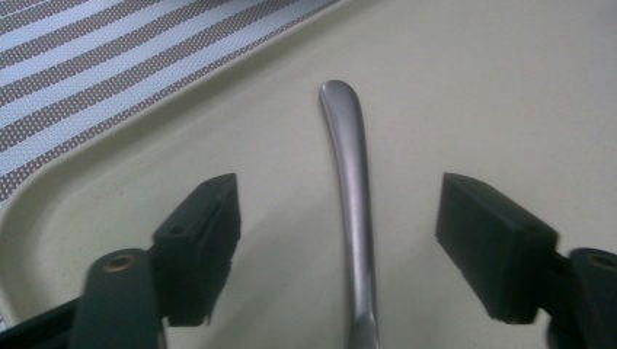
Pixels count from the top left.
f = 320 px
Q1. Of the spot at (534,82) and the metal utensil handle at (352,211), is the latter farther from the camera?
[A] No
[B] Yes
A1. A

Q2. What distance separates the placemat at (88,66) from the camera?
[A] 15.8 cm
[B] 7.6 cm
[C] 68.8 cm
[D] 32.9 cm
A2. A

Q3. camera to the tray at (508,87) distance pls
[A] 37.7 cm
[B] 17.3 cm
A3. B

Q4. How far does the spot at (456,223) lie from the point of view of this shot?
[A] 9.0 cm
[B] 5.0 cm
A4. A

